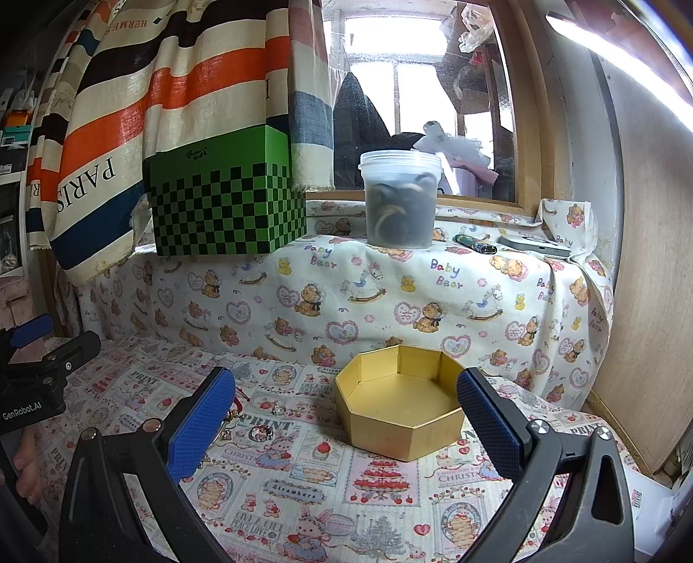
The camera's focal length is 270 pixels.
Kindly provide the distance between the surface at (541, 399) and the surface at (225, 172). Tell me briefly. I get 439 mm.
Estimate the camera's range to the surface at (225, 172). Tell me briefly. I'd estimate 231 mm.
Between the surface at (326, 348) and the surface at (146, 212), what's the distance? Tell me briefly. Around 317 mm, point to point.
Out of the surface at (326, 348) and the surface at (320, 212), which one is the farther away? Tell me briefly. the surface at (320, 212)
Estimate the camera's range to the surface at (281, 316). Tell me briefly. It's about 303 mm away.
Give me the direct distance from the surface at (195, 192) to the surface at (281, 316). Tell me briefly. ~174 mm
